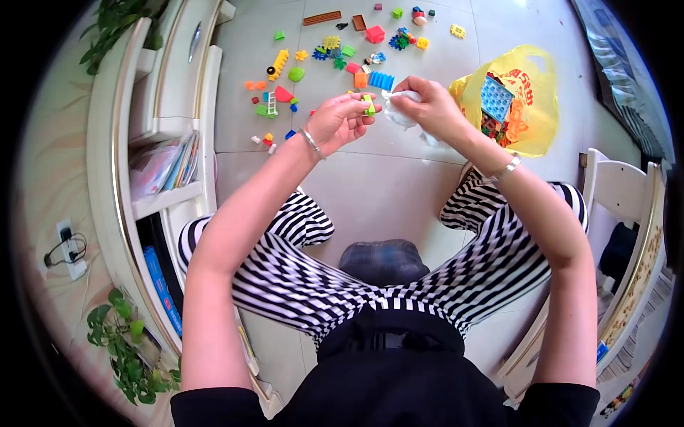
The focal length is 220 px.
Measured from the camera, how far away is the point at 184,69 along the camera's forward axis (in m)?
0.389

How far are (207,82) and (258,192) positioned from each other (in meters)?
0.602

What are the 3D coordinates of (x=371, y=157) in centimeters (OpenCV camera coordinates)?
(7.0, -18.5, 64.4)

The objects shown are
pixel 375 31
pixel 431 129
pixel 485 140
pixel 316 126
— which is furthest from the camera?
pixel 375 31

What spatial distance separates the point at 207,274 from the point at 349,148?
536mm

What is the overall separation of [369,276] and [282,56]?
69.1cm

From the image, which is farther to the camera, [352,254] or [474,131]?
[352,254]

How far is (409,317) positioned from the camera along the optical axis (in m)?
0.329

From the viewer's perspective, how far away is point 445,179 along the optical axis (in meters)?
0.645

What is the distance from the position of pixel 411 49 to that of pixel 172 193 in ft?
2.741

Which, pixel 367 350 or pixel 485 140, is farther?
pixel 367 350

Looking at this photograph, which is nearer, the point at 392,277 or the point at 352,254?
the point at 392,277

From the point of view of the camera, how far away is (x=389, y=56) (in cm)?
52.3

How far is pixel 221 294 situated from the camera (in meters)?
0.208

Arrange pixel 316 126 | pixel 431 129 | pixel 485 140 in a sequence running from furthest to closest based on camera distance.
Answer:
pixel 316 126, pixel 431 129, pixel 485 140

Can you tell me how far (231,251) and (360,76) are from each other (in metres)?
0.582

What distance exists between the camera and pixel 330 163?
65.0 cm

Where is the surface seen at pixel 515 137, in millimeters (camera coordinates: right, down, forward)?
(463, -225, 443)

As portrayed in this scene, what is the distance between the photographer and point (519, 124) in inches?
17.38

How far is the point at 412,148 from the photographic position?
63.3cm

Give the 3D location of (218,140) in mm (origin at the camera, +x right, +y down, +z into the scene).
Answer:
(-480, -292, 670)

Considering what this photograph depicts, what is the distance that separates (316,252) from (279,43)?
742mm

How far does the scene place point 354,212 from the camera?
26.95 inches
